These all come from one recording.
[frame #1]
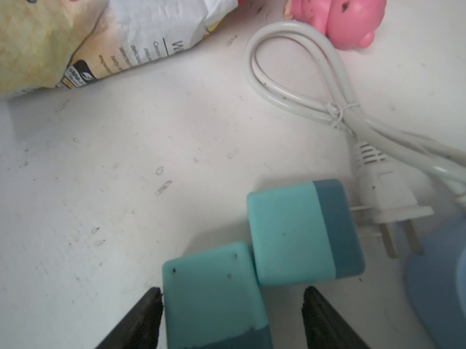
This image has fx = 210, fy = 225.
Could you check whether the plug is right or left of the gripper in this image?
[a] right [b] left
a
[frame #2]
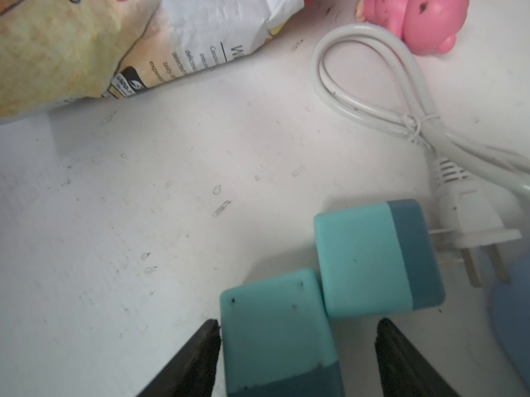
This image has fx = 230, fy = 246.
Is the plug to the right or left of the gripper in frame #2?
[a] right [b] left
a
